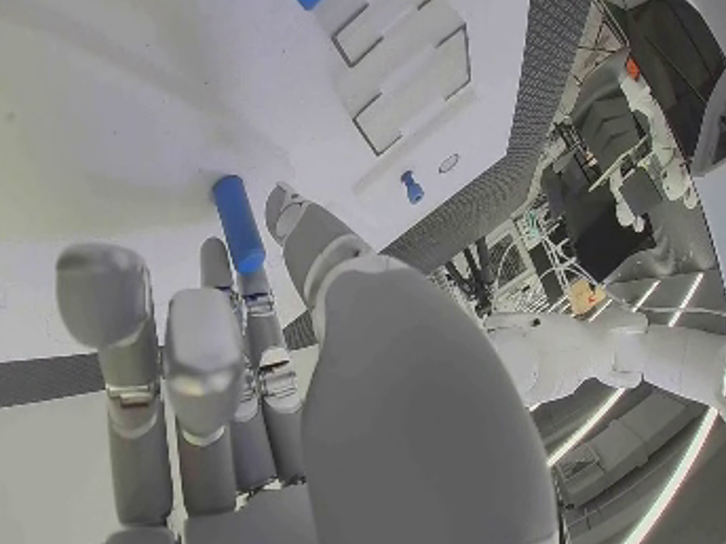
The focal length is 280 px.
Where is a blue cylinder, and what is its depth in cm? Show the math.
Location: (228, 192)
Edge pixels: (226, 179), (253, 272)
Span in pixels = √((253 − 226)² + (272 − 179)²) = 97 px
Real span ≈ 4.3 cm
Distance = focal length × real span ÷ span in pixels = 280 × 4.3 ÷ 97 = 12.4 cm
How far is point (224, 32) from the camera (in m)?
0.08
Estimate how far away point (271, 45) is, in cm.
9.1
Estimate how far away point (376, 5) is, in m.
0.09
